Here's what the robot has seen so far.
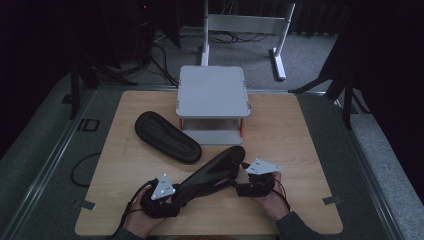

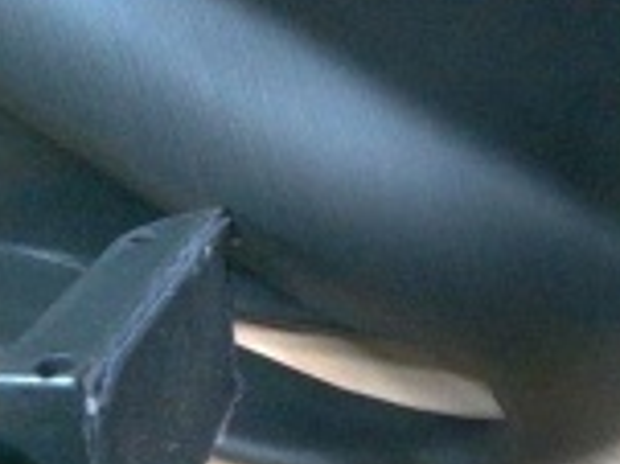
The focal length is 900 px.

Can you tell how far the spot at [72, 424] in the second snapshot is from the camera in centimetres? I'd say 6.9 centimeters.
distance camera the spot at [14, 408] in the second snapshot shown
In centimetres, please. Close to 7.0 centimeters.
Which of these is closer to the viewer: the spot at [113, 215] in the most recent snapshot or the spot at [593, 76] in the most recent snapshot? The spot at [593, 76] in the most recent snapshot, by the look of it.
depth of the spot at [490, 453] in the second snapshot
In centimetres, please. Close to 14.6 centimeters.
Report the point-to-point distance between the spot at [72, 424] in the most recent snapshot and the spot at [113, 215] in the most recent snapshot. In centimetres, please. I get 10.5 centimeters.
